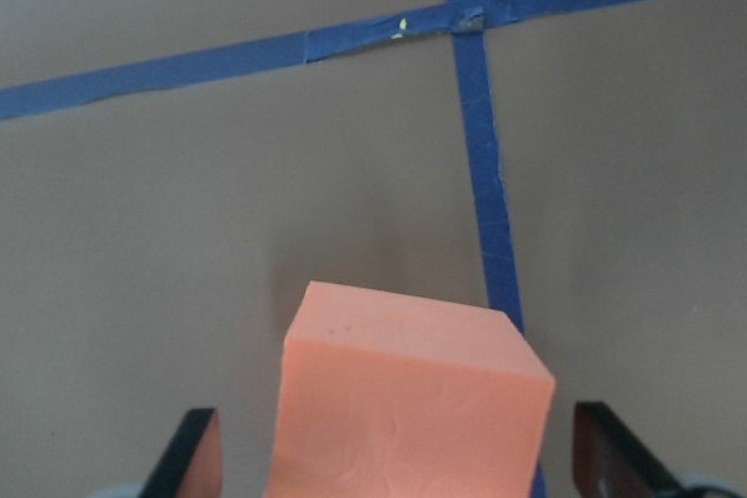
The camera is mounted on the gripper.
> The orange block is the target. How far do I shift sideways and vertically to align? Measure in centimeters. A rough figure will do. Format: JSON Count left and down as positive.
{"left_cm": 0, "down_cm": -2}
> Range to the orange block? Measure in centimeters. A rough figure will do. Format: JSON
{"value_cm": 13}
